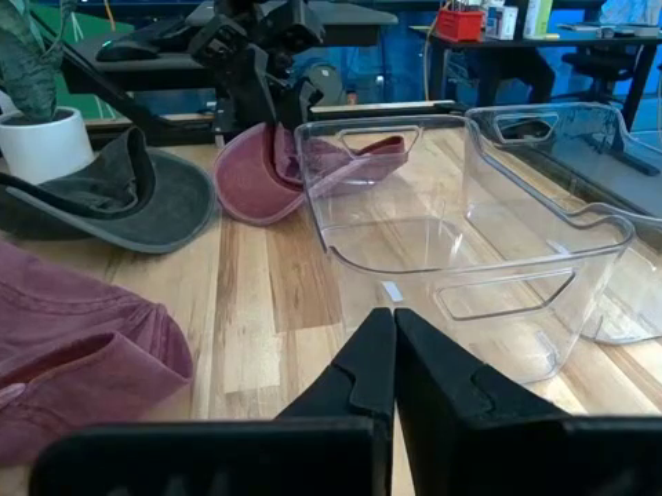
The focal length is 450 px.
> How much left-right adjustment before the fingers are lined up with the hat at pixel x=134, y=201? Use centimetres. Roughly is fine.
24 centimetres to the left
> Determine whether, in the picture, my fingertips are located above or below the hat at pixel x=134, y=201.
below
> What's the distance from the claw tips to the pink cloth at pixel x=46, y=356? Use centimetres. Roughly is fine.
22 centimetres
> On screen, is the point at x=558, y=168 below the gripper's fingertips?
no
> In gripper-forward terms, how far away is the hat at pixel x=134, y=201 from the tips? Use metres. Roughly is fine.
0.36 metres
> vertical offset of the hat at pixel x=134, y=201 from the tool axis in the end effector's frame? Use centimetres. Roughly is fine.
6 centimetres down
